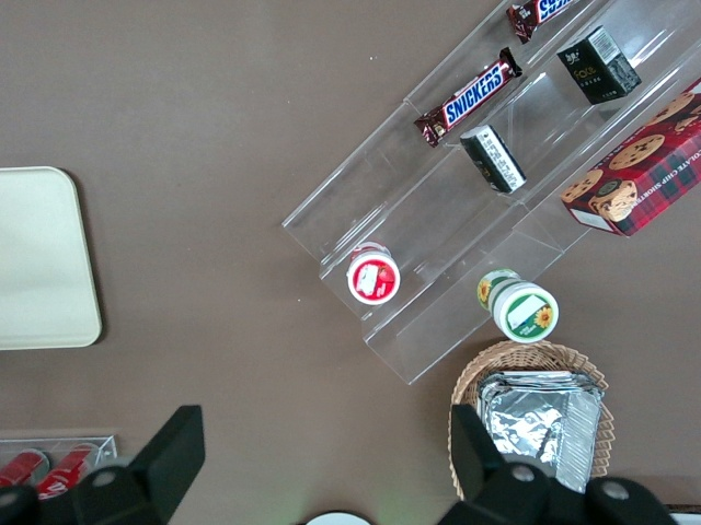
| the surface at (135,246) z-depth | 60.3 cm. |
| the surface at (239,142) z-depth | 57.1 cm. |
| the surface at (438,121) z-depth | 48.7 cm. |
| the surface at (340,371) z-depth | 64.7 cm. |
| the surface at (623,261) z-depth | 61.3 cm. |
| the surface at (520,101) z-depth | 55.3 cm. |
